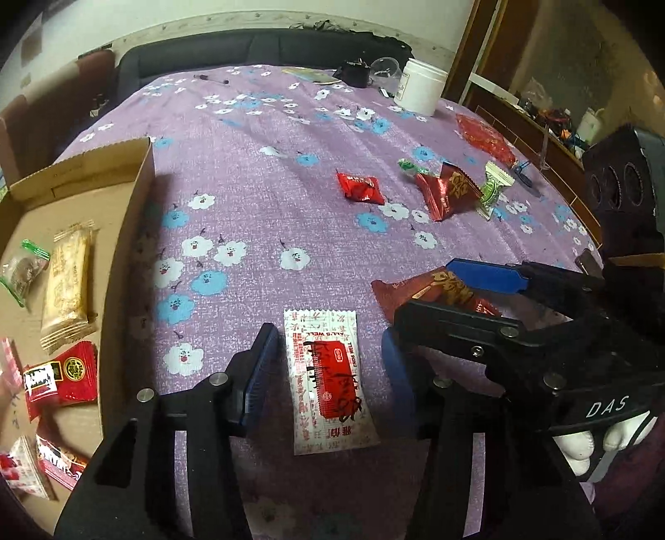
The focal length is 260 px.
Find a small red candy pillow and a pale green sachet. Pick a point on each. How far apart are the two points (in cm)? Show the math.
Small red candy pillow: at (360, 189), depth ≈ 19.9 cm
Pale green sachet: at (493, 189), depth ≈ 20.8 cm
Gap in the image plane ≈ 13.9 cm
Depth gap = 20.8 − 19.9 = 0.9 cm
Distance = √(gap in the image plane² + depth gap²) = √(13.9² + 0.9²) = 13.9 cm
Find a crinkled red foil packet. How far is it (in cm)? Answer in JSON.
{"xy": [449, 191], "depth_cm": 20.7}
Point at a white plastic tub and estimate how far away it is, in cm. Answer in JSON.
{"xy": [420, 85], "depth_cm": 35.6}
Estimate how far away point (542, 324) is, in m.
0.166
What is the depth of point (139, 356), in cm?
10.2
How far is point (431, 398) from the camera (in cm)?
7.2
